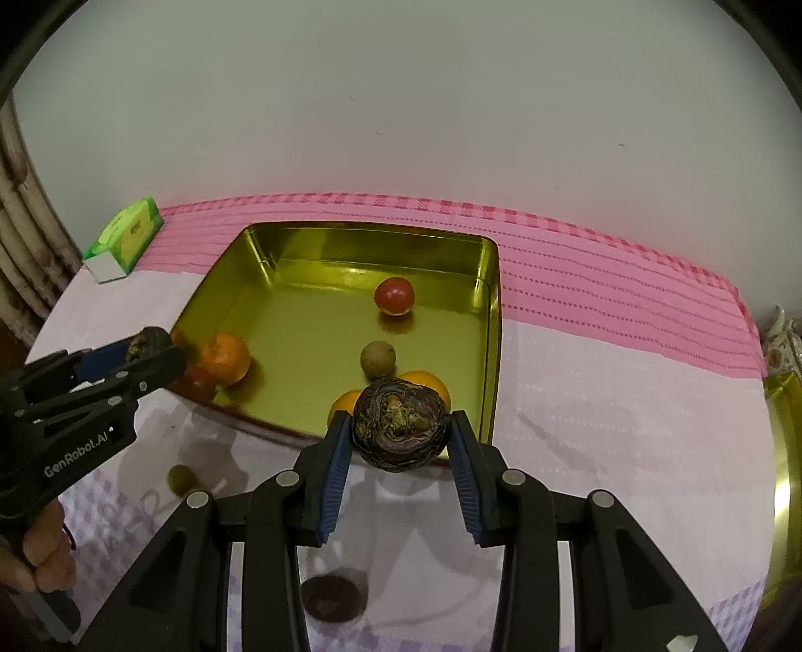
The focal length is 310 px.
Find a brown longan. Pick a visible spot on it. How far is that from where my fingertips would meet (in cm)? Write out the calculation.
Where the fingertips would meet: at (401, 426), depth ≈ 12.9 cm
Brown longan: at (378, 358), depth ≈ 20.5 cm
Ahead = object depth - fingertip depth = 20.5 - 12.9 = 7.6 cm
Right of the fingertips ≈ -1.5 cm
Down from the fingertips ≈ -2.5 cm
Total distance = √(ahead² + right² + down²) = √(7.6² + (-1.5)² + (-2.5)²) = 8.1 cm
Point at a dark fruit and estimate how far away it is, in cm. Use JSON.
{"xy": [334, 597], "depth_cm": 12.1}
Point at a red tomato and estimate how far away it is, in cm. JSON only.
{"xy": [394, 296], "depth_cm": 23.2}
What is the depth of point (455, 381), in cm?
21.6
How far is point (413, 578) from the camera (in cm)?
14.4
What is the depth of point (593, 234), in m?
0.297
